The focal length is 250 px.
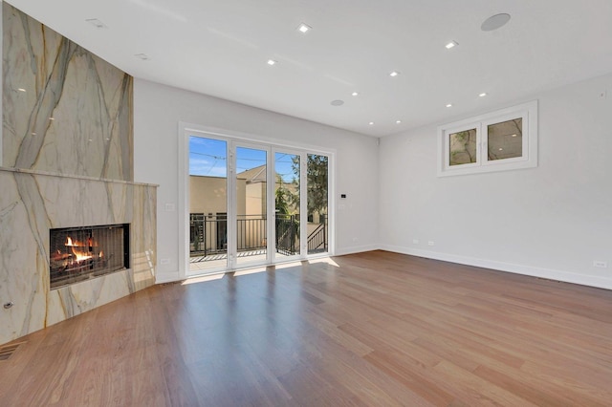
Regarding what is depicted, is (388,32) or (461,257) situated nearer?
(388,32)

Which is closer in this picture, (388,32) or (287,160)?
(388,32)

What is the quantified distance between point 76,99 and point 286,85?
2733mm

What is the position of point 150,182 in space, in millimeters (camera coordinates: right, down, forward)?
(-2385, -330, 3771)

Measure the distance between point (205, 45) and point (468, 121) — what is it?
504 cm

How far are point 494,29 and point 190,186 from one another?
4.51 m

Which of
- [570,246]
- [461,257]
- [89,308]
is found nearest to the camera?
[89,308]

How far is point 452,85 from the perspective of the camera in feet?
12.7

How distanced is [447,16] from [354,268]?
387cm

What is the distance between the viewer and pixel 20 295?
2.30 metres

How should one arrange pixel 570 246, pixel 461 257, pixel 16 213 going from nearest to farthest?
1. pixel 16 213
2. pixel 570 246
3. pixel 461 257

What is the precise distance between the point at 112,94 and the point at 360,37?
3418 millimetres

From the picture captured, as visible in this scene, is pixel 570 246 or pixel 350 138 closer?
pixel 570 246

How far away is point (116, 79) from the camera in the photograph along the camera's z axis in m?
3.48

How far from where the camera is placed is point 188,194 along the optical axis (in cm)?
409

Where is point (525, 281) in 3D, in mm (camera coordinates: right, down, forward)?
(3489, 1239, 3906)

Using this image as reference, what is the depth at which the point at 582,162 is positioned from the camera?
149 inches

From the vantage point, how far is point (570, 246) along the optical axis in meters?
3.86

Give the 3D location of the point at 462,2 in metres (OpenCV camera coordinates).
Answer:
(1.45, -1.86, 2.27)

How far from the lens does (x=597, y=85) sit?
12.0ft

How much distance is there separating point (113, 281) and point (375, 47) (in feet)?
14.4

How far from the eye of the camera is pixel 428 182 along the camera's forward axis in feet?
18.9

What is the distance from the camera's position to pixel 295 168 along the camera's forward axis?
5.38m
